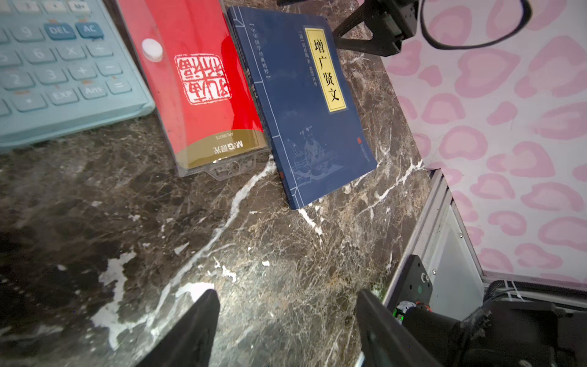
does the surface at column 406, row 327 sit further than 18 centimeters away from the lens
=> Yes
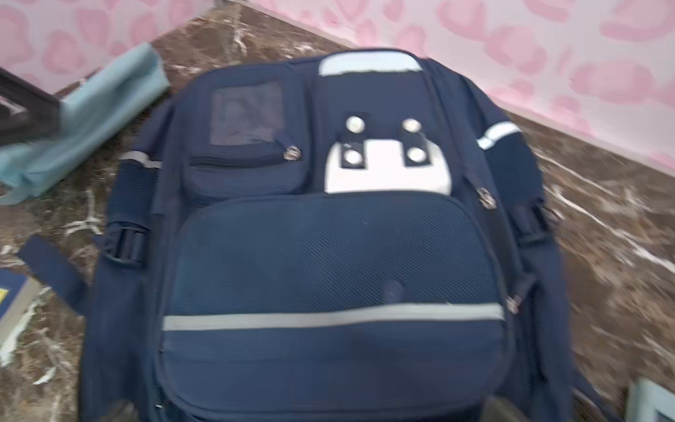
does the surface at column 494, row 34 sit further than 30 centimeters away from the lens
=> Yes
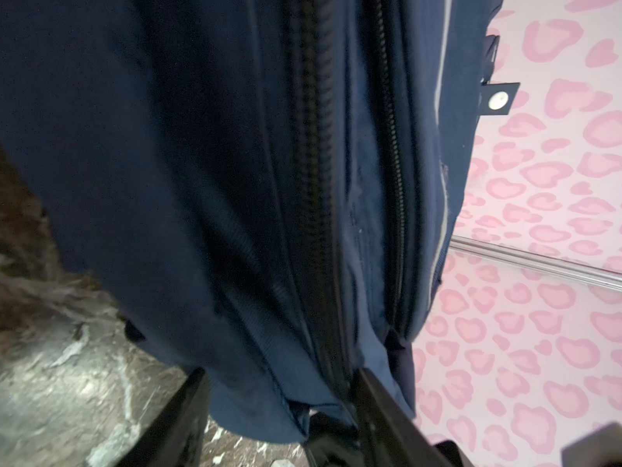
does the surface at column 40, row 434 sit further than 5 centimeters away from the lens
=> Yes
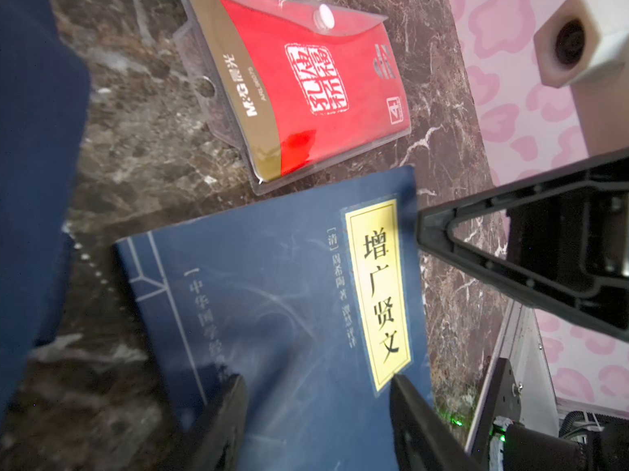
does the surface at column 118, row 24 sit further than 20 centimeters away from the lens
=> No
